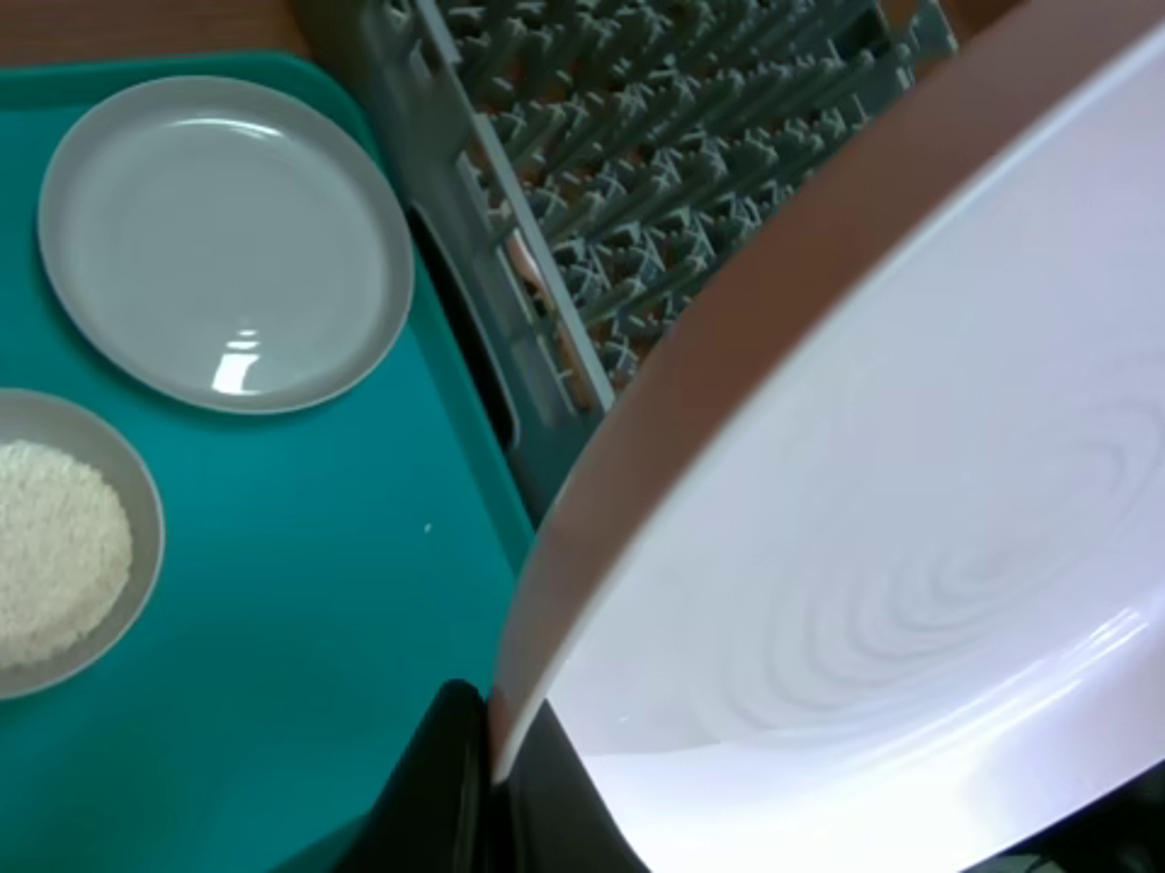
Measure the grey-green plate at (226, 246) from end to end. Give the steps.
Actual size ~ 18.5 cm
Endpoints: (42, 244), (408, 244)
Apparent size = 408 - 42 = 366 px
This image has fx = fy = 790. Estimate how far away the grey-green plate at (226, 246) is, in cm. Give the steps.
Distance from the camera = focal length * actual size / apparent size = 790 * 18.5 / 366 = 39.9 cm
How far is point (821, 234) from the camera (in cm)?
6.6
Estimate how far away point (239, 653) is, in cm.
37.4
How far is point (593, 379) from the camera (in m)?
0.387
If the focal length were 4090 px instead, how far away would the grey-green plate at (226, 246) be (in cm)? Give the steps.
Distance from the camera = focal length * actual size / apparent size = 4090 * 18.5 / 366 = 206.7 cm
